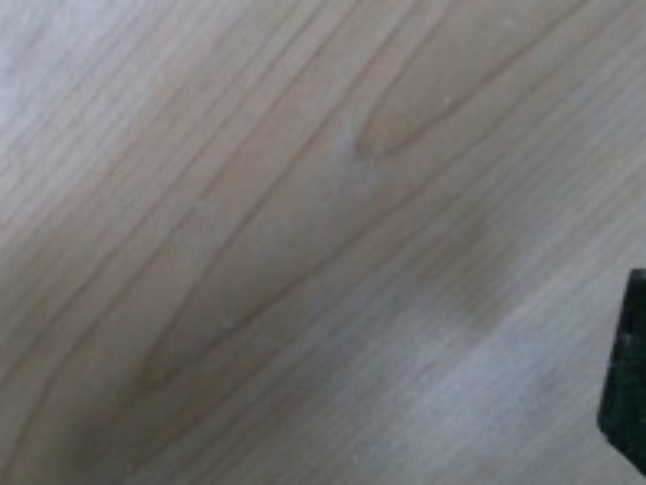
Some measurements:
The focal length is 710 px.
<question>From where this photo was taken, how far away is pixel 90,224?</question>
<answer>roughly 10.8 cm</answer>
<question>How far away from the viewer does pixel 588,34 sit?</question>
<answer>roughly 11.7 cm</answer>
<question>Distance of pixel 250,201 from the lens?</question>
<answer>roughly 11.2 cm</answer>
<question>Estimate depth: pixel 549,175.</question>
<answer>roughly 11.9 cm</answer>
<question>What's the length of the vector from pixel 250,201 to pixel 349,119?</question>
<answer>roughly 1.9 cm</answer>
<question>Any idea how far pixel 588,34 is from pixel 218,21?</question>
<answer>roughly 5.5 cm</answer>
